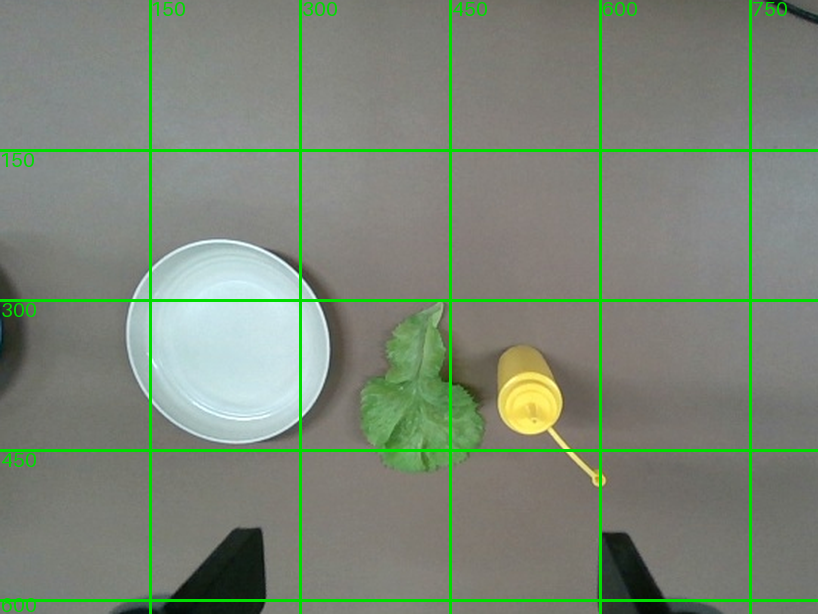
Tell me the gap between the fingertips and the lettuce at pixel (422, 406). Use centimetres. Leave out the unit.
39.6

